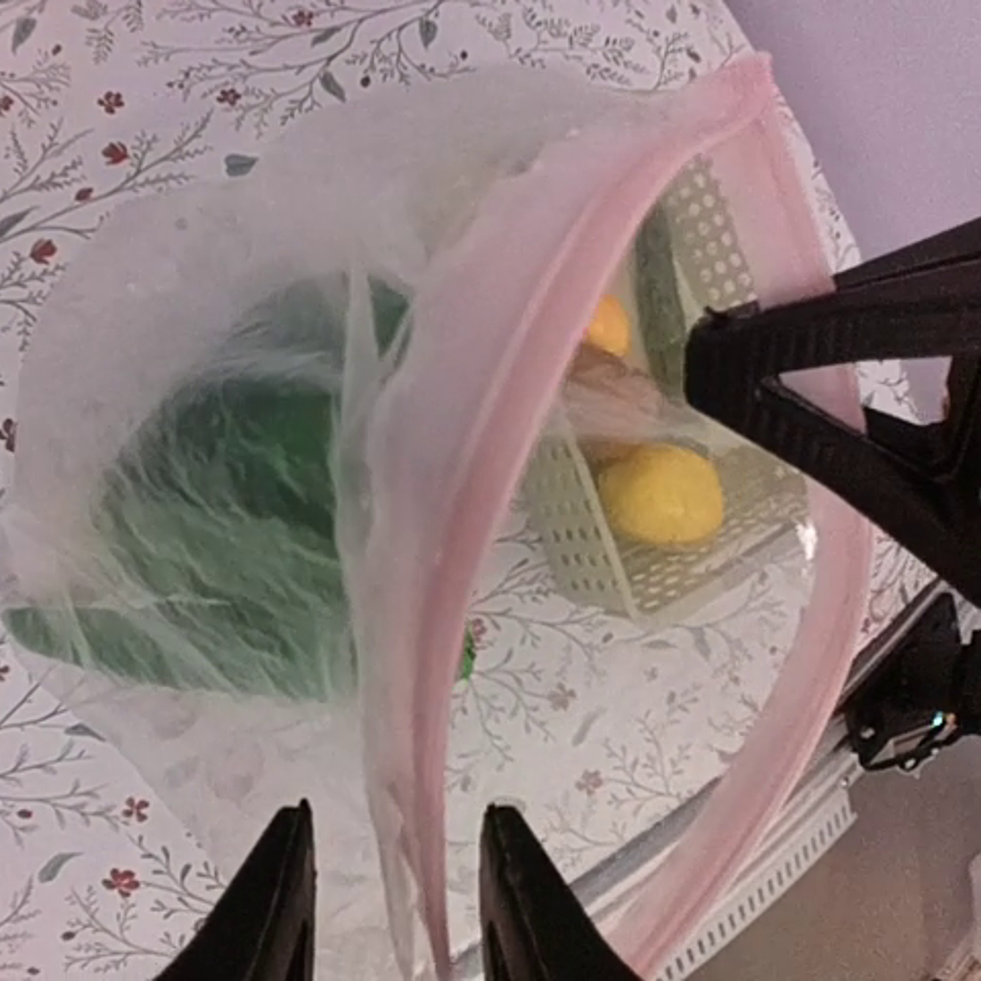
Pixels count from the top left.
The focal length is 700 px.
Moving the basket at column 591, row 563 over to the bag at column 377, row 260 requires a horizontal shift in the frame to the left.
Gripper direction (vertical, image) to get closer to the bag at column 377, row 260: up.
